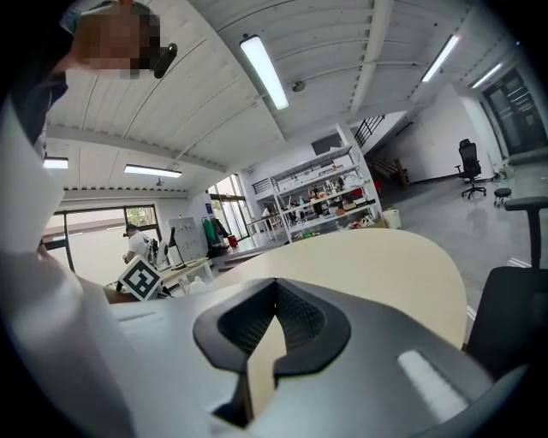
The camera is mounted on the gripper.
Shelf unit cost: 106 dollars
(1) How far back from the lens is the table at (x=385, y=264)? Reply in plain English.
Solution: The camera sees the table at (x=385, y=264) at a depth of 0.32 meters.
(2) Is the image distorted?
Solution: Yes, it has strong fisheye distortion with dark corners.
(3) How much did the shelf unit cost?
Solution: The shelf unit cost 106 dollars.
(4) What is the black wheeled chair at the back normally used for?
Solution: Sitting on
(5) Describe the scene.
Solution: This is a wide-angle view of an indoor workspace with a pale round-edged table just beyond a gripper. Behind it are shelves full of assorted items, large windows and a person at the left. Office chairs stand on the grey floor to the right.
